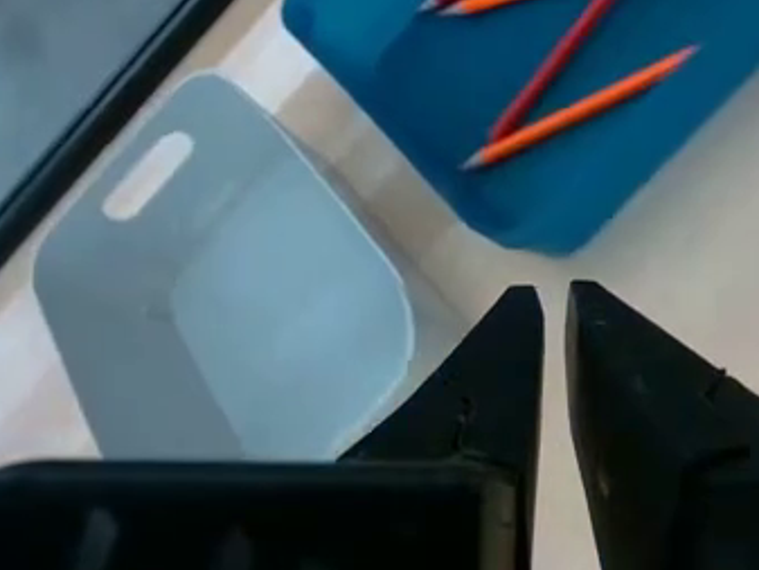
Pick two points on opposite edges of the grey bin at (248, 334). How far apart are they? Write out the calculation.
True span ≈ 15.5 cm
Opposite edges: (91, 429), (341, 198)
Span in pixels = √((341 - 91)² + (429 - 198)²) = 340 px
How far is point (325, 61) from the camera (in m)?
0.347
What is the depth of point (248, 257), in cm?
39.5
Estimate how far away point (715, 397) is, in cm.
7.1
